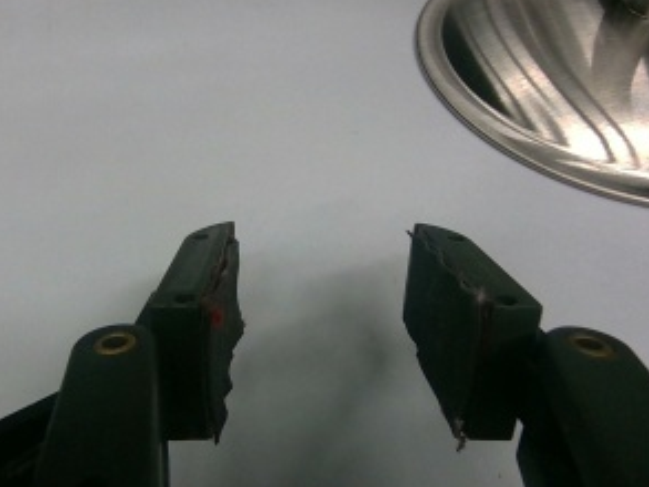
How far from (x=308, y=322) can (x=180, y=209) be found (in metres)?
0.05

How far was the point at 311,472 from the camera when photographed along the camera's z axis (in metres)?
0.10

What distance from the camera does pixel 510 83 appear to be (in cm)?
17.2

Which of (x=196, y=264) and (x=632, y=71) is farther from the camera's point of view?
(x=632, y=71)

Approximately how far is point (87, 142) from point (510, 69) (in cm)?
14.8

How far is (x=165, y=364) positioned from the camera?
6.8cm

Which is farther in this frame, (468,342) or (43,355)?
(43,355)

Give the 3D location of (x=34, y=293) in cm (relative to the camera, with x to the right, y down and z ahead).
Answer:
(-7.7, 1.3, 12.1)

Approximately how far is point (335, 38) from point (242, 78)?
4.3 centimetres

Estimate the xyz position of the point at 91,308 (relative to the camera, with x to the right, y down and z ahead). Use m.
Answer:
(-0.061, 0.017, 0.120)

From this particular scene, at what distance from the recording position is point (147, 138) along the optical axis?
156 mm

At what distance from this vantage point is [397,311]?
125mm

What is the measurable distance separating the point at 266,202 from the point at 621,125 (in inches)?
4.58

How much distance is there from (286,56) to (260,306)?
0.352ft

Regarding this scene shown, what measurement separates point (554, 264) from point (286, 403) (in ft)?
0.27

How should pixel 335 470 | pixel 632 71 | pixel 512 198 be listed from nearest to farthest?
pixel 335 470 < pixel 512 198 < pixel 632 71

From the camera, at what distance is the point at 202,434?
0.07 metres

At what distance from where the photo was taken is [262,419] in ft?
0.35

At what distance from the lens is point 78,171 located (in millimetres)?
146

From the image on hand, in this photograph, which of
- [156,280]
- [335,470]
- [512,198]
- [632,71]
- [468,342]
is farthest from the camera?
[632,71]

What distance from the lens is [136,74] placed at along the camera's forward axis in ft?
0.57

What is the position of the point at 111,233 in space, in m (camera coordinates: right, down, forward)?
(-0.061, -0.003, 0.134)
